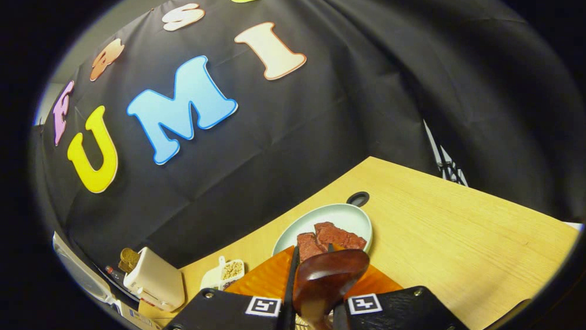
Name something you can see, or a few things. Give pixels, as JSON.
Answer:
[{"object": "bench", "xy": [463, 246]}]

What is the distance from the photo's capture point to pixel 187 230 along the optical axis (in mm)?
554

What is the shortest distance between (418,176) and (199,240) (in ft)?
2.287

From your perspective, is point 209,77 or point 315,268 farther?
point 209,77

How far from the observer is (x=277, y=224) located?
1.507 ft

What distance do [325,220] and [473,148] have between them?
53.7cm

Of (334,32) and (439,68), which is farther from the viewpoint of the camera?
(334,32)

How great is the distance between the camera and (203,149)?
545 millimetres

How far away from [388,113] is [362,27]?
1.285ft

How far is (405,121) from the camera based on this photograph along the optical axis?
569 mm

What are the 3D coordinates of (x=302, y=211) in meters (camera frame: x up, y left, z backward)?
(-0.131, -0.023, -0.459)

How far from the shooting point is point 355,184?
1.439 ft

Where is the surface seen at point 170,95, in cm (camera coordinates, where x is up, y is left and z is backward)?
(26.4, 41.9, -50.0)

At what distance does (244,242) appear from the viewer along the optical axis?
1.505ft

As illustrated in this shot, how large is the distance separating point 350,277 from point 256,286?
0.183ft

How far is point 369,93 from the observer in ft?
1.864

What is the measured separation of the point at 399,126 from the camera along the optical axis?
0.577 metres

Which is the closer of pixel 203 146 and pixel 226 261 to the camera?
pixel 226 261
